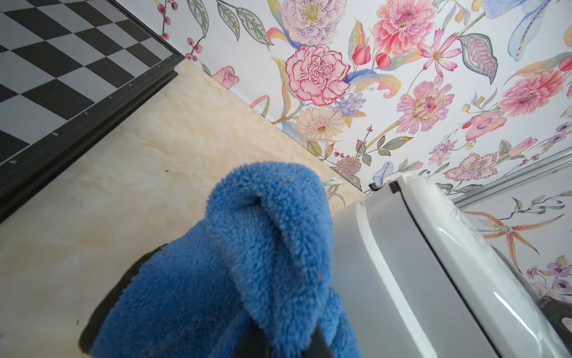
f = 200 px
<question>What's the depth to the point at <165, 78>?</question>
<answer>341 mm</answer>
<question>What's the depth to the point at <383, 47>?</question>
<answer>436 mm</answer>
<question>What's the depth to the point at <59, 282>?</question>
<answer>159 mm</answer>
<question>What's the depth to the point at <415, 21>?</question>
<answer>405 mm</answer>
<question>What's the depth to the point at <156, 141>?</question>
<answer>278 mm</answer>
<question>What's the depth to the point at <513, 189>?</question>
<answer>702 mm</answer>
